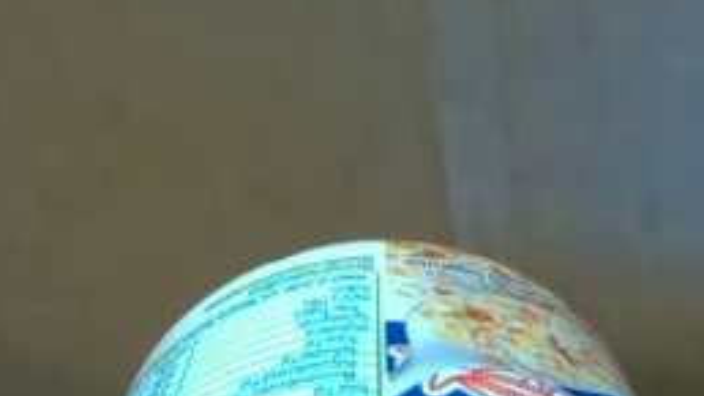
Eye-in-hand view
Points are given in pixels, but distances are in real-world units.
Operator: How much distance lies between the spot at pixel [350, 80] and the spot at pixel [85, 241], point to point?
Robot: 14.0 cm
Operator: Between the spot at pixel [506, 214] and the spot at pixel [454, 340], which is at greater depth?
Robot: the spot at pixel [506, 214]
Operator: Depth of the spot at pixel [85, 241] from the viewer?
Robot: 30.2 cm
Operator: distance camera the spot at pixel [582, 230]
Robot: 18.7 cm
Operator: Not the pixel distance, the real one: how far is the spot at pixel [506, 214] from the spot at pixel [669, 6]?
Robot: 6.1 cm
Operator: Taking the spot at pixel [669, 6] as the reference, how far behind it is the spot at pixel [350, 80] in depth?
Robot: 4.9 cm
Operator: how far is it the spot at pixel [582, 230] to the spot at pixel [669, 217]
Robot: 2.0 cm
